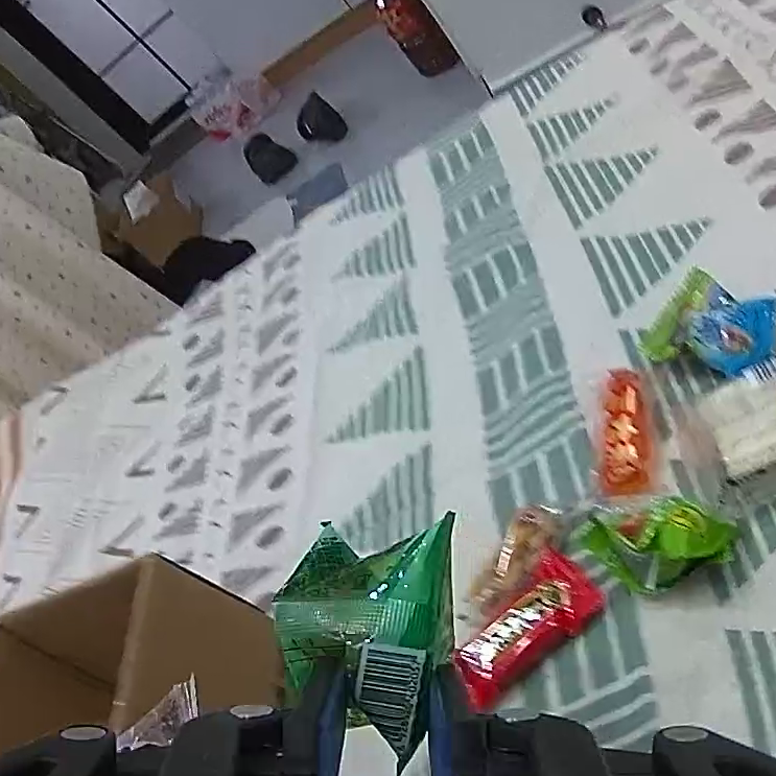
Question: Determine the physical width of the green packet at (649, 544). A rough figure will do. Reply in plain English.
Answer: The green packet at (649, 544) has a width of 0.03m.

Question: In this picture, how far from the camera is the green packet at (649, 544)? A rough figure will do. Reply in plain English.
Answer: In camera coordinates, the green packet at (649, 544) has a depth of 0.27m.

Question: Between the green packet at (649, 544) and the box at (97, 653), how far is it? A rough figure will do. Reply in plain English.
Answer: Straight-line distance, the box at (97, 653) to the green packet at (649, 544): 0.29m.

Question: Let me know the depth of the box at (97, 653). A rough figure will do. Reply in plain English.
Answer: Relative to the camera, the box at (97, 653) sits at a depth of 0.40m.

